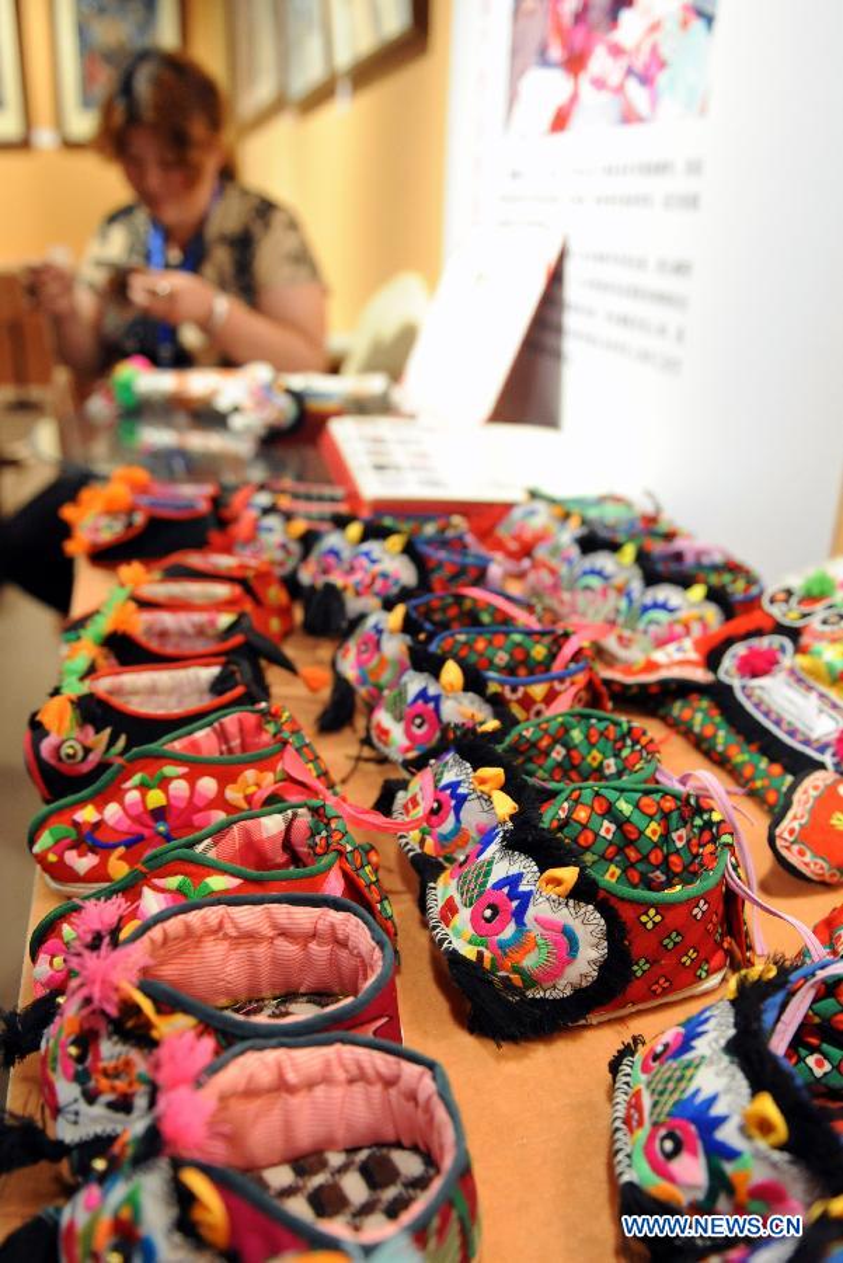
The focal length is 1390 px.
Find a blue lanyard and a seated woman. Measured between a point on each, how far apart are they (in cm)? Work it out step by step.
Blue lanyard: at (184, 267), depth ≈ 276.9 cm
Seated woman: at (184, 243), depth ≈ 278.4 cm
Offset across the image ≈ 5.1 cm
Depth offset = 278.4 − 276.9 = 1.5 cm
Straight-line distance = √(offset across the image² + depth offset²) = √(5.1² + 1.5²) = 5.3 cm
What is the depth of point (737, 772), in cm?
144.7
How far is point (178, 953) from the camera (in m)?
1.116
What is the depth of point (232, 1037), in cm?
102.3
